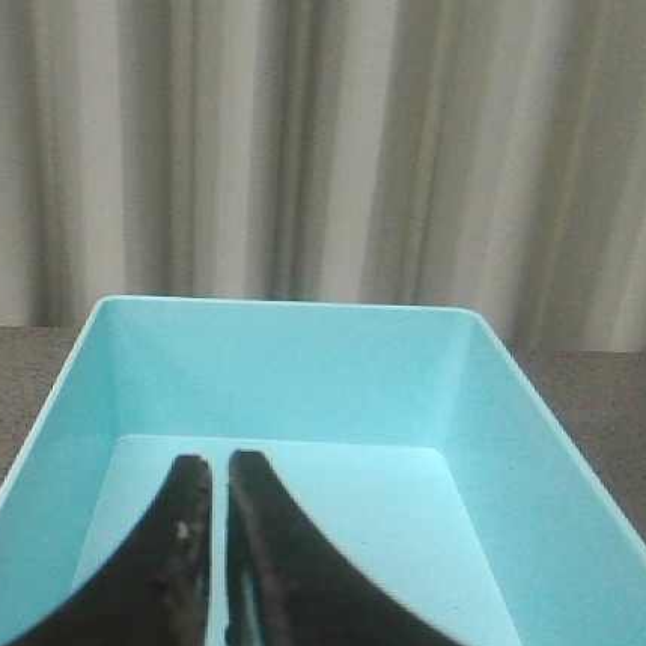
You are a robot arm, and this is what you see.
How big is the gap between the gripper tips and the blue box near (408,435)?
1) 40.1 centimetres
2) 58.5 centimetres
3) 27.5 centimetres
1

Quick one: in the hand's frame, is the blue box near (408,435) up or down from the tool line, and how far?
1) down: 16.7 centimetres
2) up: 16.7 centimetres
1

